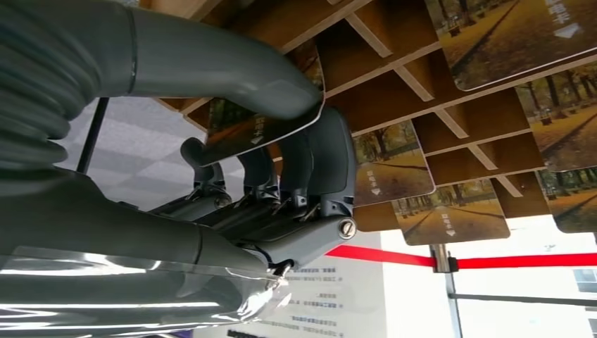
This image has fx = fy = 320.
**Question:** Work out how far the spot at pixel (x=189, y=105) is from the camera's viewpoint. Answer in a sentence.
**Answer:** From where the picture was taken, the spot at pixel (x=189, y=105) is about 6.4 in away.

